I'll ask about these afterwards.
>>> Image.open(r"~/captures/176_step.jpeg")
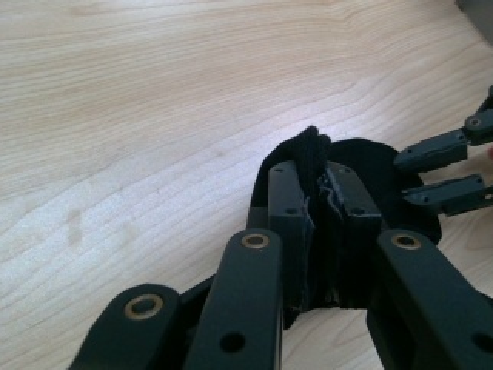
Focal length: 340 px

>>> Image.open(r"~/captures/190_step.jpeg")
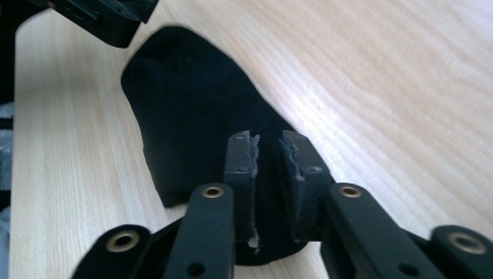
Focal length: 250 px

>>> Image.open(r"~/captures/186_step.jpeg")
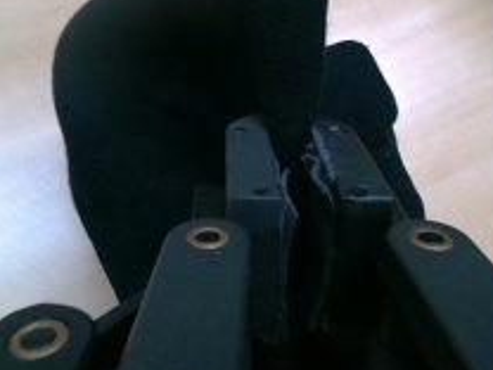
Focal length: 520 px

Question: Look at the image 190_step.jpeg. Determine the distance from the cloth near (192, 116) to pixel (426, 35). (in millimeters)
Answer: 178 mm.

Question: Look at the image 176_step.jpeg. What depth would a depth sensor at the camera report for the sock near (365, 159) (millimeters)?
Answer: 189 mm.

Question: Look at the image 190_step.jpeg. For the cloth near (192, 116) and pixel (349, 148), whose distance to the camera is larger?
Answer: The cloth near (192, 116).

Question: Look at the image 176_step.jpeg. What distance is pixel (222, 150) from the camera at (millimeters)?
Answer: 187 mm.

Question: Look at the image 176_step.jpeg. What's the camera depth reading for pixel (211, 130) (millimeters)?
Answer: 190 mm.

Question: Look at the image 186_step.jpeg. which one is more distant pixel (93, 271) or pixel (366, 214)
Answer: Pixel (93, 271).

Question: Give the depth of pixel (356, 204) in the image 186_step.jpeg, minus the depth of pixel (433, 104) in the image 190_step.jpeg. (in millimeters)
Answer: -73 mm.

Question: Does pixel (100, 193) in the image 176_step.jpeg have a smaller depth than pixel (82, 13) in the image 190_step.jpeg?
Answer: Nope.

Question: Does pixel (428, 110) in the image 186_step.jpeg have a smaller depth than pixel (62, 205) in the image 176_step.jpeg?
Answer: Nope.

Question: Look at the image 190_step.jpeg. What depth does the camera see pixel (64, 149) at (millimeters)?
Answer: 195 mm.

